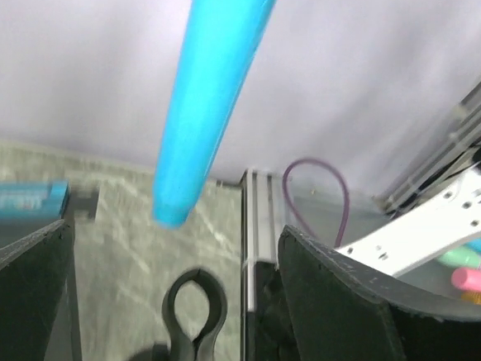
> What's the camera depth reading for the blue handle at (230,11)? [centimetres] Roughly is fine. Spell it out.
Fourteen centimetres.
> Where's the blue handle at (230,11) relative to the claw, left or right?
Right.
